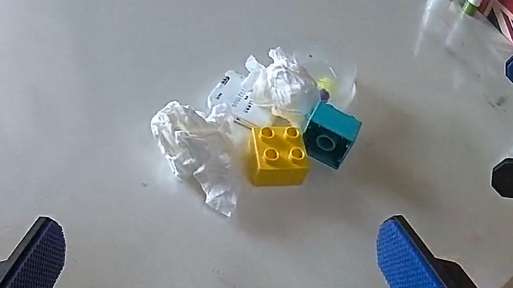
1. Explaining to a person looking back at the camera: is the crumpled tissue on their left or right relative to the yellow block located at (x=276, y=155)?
right
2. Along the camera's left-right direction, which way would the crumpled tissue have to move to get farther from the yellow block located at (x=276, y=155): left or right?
left
